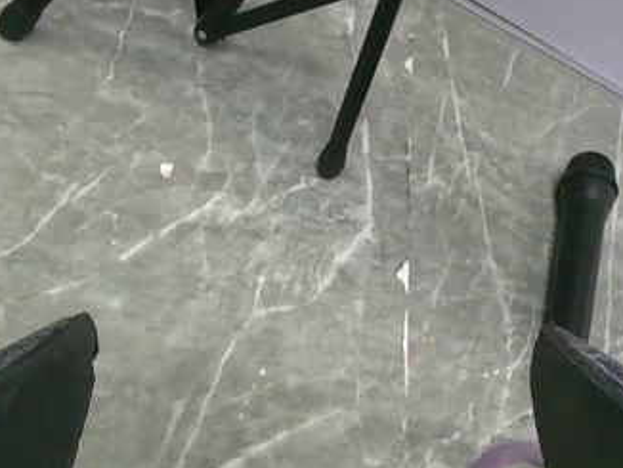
- the surface at [425, 42] depth: 64.1 cm
- the surface at [218, 447] z-depth: 40.1 cm
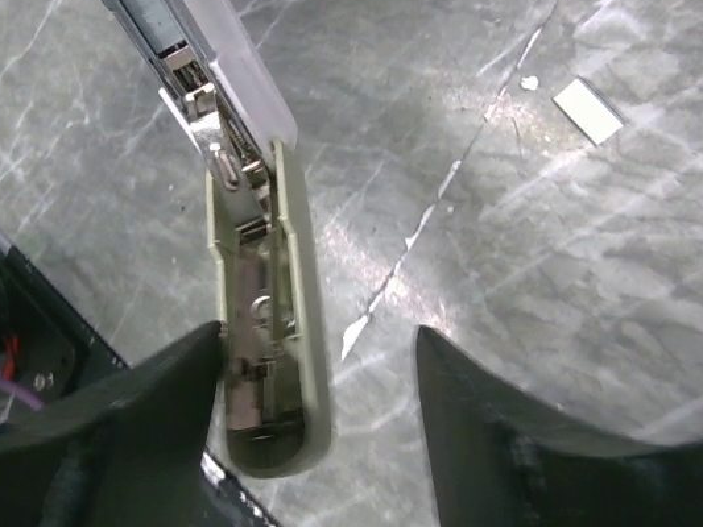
- the surface at [472, 455] depth: 8.3 cm
- the surface at [190, 277] z-depth: 30.8 cm
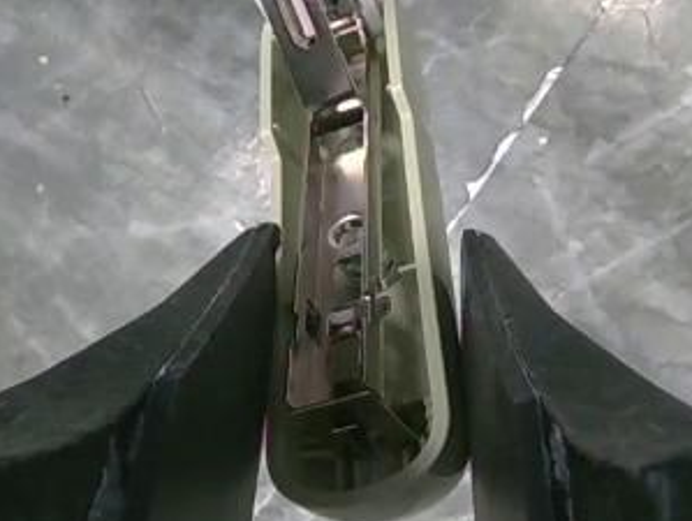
- the surface at [473, 112] depth: 26.5 cm
- the surface at [688, 12] z-depth: 24.2 cm
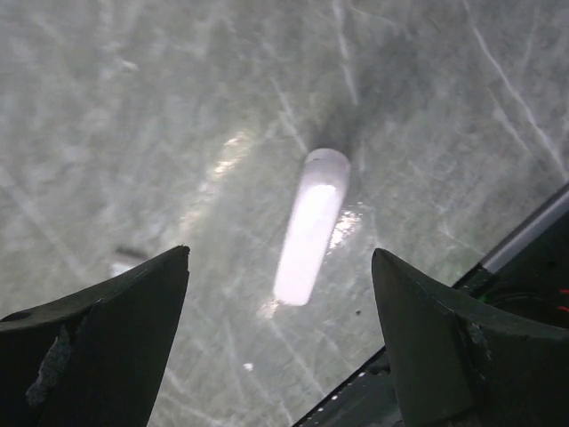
- the surface at [494, 313] depth: 8.0 cm
- the surface at [473, 162] z-depth: 22.7 cm
